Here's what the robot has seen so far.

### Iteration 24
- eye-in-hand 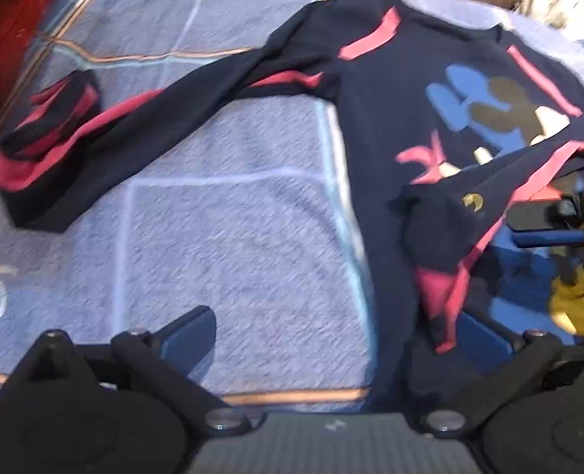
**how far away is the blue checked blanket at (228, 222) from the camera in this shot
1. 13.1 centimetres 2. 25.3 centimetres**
2

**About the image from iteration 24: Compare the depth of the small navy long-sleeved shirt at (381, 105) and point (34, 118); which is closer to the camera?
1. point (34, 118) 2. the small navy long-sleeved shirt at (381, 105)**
1


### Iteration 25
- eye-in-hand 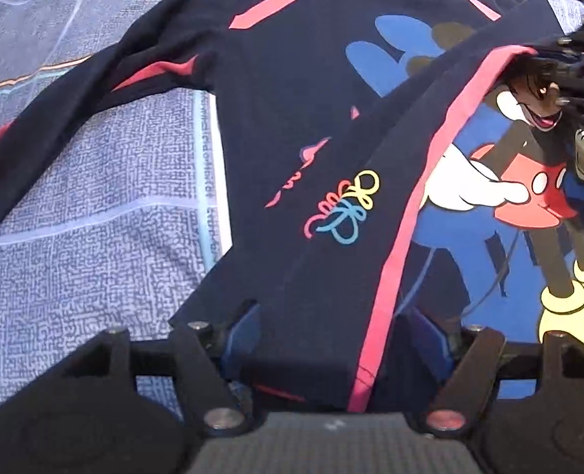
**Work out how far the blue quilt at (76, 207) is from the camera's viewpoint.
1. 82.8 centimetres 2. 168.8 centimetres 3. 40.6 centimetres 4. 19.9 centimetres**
4

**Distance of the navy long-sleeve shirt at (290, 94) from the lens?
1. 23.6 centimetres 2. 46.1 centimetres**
1

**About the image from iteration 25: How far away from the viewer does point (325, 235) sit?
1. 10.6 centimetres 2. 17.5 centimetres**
2

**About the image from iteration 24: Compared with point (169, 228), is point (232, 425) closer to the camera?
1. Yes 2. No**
1

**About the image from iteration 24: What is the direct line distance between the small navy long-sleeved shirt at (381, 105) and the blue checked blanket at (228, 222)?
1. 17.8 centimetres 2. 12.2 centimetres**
1

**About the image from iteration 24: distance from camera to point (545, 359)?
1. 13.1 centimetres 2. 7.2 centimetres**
2

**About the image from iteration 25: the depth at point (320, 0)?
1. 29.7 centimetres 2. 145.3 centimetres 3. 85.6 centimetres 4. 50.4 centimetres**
1

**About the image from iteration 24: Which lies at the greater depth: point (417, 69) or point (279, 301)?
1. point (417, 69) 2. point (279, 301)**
1

